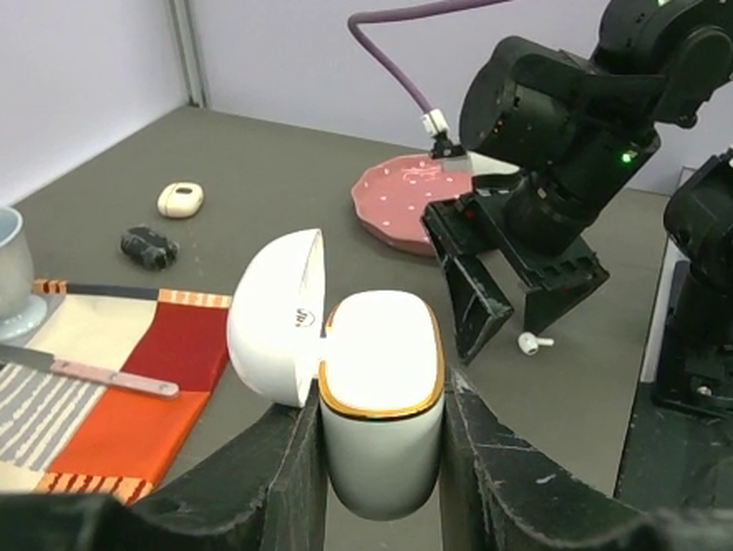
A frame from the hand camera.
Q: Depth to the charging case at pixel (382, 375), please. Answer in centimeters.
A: approx. 11.4 cm
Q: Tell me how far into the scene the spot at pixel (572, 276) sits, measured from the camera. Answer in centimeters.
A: approx. 46.9 cm
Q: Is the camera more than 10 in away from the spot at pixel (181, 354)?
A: yep
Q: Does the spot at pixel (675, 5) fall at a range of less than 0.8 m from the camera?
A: yep
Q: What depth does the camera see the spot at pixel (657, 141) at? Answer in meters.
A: approx. 0.407 m
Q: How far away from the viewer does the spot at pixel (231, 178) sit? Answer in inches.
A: approx. 31.8 in
